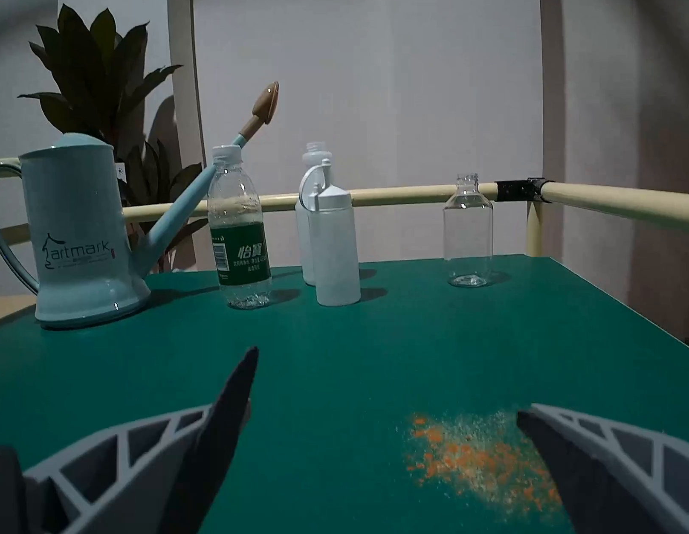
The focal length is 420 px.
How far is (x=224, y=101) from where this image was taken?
1.668 meters

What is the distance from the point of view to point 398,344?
13.85 inches

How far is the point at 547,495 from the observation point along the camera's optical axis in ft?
0.544

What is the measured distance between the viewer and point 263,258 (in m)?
0.494

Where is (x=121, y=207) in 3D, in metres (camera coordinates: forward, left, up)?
(0.521, 0.279, 0.075)

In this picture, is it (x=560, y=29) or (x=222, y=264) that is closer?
(x=222, y=264)

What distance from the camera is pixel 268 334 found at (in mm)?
408

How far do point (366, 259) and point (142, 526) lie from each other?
64.45 inches

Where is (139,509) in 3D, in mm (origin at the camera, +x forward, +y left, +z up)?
(70, 38, -43)

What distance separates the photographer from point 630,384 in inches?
9.62

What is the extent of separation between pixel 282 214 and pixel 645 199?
1524mm

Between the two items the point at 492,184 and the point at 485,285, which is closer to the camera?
the point at 485,285

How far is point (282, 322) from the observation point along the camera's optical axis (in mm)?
434

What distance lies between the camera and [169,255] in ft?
5.270

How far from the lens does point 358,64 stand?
5.155ft

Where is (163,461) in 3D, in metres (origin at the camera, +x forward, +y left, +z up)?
(0.077, 0.035, -0.037)

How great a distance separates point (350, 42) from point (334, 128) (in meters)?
0.325

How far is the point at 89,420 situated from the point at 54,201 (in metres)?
0.298

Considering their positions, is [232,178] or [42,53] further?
[42,53]

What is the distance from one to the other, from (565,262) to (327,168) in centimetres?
149.6

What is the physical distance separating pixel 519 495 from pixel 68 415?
11.68 inches

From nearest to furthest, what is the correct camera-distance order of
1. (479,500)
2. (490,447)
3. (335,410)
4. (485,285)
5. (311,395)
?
1. (479,500)
2. (490,447)
3. (335,410)
4. (311,395)
5. (485,285)

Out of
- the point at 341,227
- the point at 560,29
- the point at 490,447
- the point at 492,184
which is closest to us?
the point at 490,447
